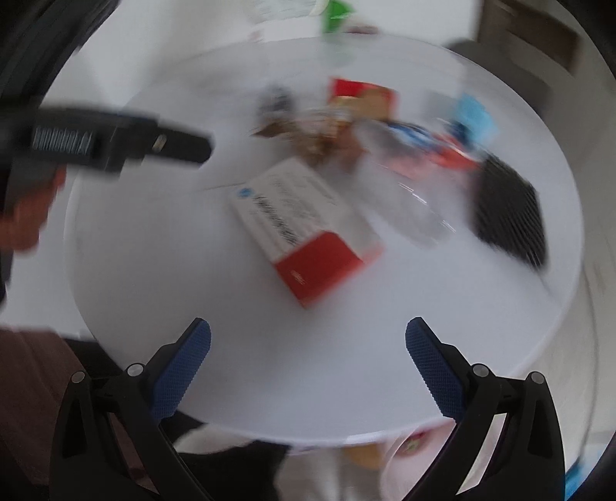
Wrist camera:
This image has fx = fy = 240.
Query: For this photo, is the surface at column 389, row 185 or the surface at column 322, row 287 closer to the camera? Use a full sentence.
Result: Of the surface at column 389, row 185 and the surface at column 322, row 287, the one in front from the camera's view is the surface at column 322, row 287.
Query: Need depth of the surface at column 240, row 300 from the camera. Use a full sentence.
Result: The distance between the lens and the surface at column 240, row 300 is 18.6 cm.
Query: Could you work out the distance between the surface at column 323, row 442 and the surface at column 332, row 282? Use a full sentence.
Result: Between the surface at column 323, row 442 and the surface at column 332, row 282, the distance is 12.1 cm.
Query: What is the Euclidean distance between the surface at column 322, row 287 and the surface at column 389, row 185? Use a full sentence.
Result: A straight line from the surface at column 322, row 287 to the surface at column 389, row 185 would be 13.2 cm long.
